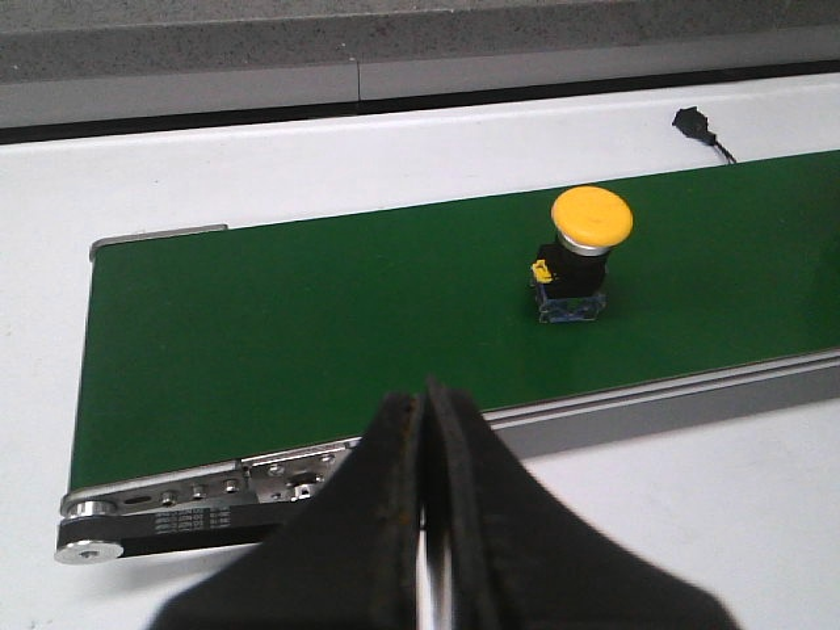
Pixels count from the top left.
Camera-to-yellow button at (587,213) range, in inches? Its depth is about 12.4 inches.
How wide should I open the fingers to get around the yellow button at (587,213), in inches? About 1.5 inches.
